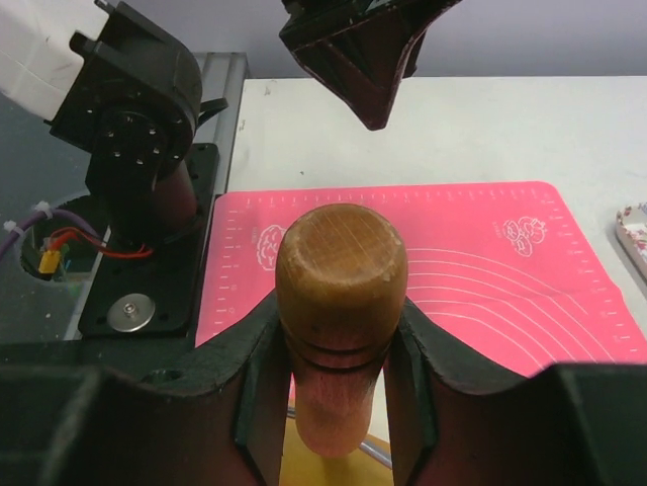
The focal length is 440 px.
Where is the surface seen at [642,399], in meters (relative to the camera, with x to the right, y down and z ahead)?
(0.024, 0.012, 0.031)

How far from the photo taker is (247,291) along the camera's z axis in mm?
318

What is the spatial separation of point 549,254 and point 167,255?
0.964 feet

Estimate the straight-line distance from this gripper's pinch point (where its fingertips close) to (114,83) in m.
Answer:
0.176

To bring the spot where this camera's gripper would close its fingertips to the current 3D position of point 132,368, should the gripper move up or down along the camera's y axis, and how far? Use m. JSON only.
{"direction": "down", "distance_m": 0.060}

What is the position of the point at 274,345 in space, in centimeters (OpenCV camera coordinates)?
(-1.1, 2.4, 10.4)

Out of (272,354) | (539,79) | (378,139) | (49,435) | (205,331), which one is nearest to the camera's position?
(49,435)

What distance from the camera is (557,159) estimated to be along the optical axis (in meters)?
0.418

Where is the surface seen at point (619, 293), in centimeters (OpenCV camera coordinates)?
(21.8, 3.7, 30.9)

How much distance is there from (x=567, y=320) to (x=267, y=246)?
22.6 cm

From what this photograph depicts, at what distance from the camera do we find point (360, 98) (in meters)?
0.256

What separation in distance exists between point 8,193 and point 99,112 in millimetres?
204

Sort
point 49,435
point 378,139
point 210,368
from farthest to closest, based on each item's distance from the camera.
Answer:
point 378,139
point 210,368
point 49,435

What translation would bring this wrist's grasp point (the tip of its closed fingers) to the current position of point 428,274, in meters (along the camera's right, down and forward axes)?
(0.073, 0.006, 0.176)

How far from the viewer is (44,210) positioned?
0.366 meters

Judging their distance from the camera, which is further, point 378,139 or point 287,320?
point 378,139

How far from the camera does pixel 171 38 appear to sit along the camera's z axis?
280mm

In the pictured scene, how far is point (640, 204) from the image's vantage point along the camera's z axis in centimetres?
34.9

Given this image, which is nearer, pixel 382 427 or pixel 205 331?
pixel 382 427

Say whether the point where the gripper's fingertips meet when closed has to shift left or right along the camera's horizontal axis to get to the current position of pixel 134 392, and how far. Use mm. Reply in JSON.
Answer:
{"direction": "left", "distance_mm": 23}

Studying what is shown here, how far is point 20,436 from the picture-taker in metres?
0.031

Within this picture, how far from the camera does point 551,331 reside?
291mm

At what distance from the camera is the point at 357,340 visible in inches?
3.60

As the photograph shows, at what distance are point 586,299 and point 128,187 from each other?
0.321m

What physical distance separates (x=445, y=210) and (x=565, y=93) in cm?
26.8

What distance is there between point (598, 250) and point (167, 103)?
332 millimetres

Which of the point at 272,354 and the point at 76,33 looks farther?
the point at 76,33
